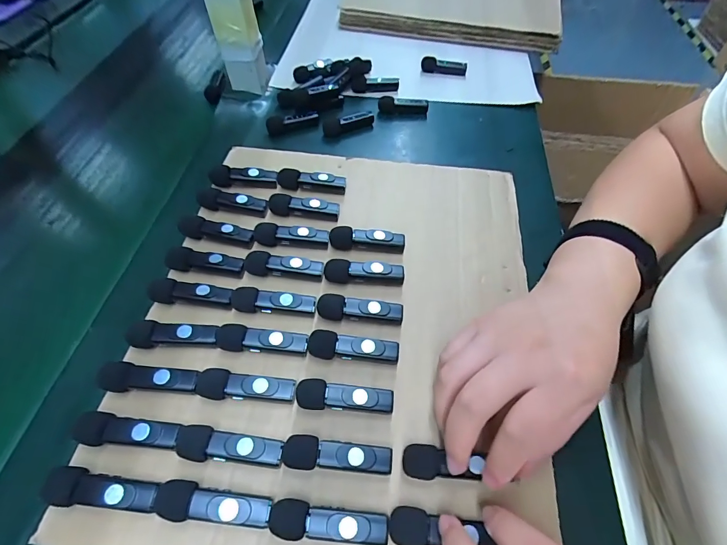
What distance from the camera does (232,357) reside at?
0.885ft

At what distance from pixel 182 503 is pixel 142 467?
0.133 feet

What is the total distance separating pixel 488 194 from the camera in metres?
0.371

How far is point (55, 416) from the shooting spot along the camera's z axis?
10.62 inches

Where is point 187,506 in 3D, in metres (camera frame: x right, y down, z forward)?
(-0.099, 0.132, 0.212)

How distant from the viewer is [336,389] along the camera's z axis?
25.0 cm

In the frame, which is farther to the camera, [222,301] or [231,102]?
[231,102]

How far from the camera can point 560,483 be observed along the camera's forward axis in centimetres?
23.1

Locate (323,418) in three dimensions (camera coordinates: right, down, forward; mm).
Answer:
(-26, 97, 250)

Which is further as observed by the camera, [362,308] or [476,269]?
[476,269]

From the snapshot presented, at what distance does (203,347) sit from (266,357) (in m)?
0.046

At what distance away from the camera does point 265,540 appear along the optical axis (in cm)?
21.2

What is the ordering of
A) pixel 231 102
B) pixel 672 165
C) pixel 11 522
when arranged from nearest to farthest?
1. pixel 11 522
2. pixel 672 165
3. pixel 231 102

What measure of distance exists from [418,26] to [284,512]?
65.3 cm

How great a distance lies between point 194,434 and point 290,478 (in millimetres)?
65

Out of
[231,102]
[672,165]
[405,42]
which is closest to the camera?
[672,165]

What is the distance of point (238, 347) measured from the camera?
0.887 ft

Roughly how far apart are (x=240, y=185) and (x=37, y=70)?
523 mm

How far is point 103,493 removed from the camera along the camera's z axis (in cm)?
21.1

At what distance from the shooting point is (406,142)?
0.457 metres

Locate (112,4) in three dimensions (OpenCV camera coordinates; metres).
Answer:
(-0.619, -0.662, 0.929)

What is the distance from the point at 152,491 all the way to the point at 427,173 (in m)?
0.339

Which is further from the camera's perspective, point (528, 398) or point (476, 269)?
point (476, 269)
